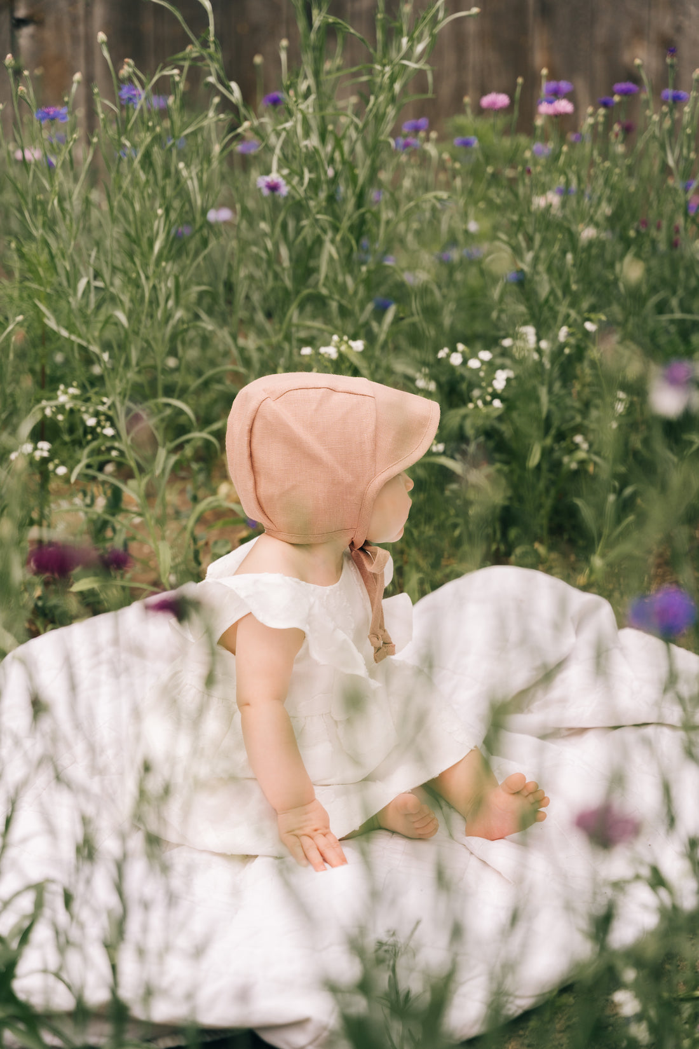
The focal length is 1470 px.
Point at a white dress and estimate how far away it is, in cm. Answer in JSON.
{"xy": [323, 709], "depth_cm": 144.1}
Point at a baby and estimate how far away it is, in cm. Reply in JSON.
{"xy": [328, 511], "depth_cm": 139.4}
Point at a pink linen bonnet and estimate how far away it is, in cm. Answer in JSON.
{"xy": [326, 461], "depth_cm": 137.5}
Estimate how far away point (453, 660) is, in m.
1.791
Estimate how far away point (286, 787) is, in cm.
133.8
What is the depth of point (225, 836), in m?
1.396
